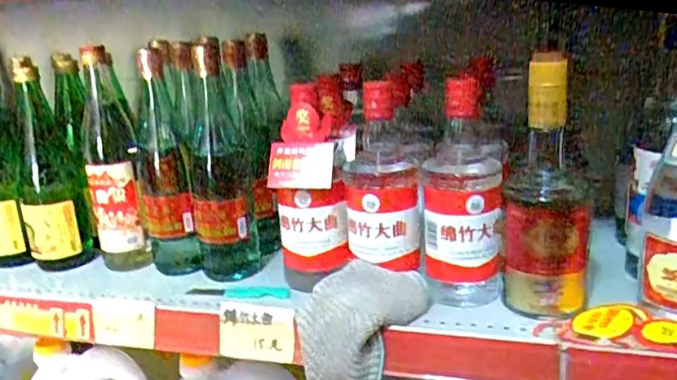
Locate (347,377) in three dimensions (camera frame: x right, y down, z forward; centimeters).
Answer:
(0.8, 16.6, 53.7)

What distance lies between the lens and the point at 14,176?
75.1 cm

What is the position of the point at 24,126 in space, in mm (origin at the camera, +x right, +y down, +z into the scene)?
(-380, -77, 732)

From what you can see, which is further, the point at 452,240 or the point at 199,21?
the point at 199,21

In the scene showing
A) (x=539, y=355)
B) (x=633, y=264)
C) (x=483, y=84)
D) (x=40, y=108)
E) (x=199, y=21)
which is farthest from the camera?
(x=199, y=21)

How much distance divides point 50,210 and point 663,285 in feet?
2.220

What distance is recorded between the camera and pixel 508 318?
0.580 metres

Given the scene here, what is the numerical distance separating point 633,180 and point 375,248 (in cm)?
27.8

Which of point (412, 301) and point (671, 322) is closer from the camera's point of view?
point (671, 322)

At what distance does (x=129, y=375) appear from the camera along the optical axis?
73.9 centimetres

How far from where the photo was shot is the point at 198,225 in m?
0.699

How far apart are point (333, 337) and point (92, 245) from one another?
387mm

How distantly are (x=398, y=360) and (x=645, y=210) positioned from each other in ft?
0.926

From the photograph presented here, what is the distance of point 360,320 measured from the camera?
0.548 m

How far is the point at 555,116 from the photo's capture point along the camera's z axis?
53.9cm

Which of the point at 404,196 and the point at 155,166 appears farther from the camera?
the point at 155,166

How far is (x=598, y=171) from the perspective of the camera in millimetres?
620

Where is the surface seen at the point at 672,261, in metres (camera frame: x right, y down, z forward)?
(0.291, 0.062, 0.527)

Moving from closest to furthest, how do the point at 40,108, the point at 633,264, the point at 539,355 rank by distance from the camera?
1. the point at 539,355
2. the point at 633,264
3. the point at 40,108

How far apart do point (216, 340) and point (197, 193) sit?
170 mm

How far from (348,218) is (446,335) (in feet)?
0.526

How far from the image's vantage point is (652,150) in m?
0.596

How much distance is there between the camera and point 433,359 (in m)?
0.536
